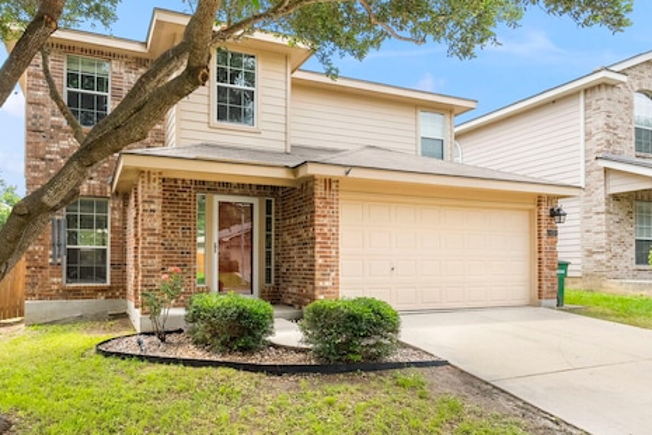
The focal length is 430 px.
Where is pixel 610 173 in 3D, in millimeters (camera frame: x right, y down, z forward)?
(8464, -1321, 14180)

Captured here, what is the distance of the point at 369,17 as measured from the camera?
20.1ft

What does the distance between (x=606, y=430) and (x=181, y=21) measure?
350 inches

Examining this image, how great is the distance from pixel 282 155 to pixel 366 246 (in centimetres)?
270

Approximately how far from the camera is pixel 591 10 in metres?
5.27

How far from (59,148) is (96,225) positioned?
5.89 feet

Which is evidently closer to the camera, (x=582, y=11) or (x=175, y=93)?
(x=175, y=93)

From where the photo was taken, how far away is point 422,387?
4.62 metres

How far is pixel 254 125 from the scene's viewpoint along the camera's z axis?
9373mm

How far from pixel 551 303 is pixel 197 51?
941 centimetres

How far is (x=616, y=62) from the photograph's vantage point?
14543mm

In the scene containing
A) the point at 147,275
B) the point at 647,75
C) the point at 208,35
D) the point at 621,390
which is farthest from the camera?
the point at 647,75

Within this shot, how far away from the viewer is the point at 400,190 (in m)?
8.63

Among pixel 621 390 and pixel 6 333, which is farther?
pixel 6 333

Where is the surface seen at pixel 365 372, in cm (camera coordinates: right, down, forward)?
(42, 175, 498)

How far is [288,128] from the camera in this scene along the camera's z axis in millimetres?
9744

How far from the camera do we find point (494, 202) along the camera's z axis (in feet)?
31.7

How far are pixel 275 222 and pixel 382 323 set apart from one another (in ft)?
13.8

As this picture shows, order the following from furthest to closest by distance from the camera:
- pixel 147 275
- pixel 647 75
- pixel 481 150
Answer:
pixel 481 150, pixel 647 75, pixel 147 275

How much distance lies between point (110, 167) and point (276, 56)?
4.41m

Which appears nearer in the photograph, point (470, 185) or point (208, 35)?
point (208, 35)

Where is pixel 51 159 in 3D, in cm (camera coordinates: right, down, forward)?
(-581, -123, 861)

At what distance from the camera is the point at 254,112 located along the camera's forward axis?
9407 mm
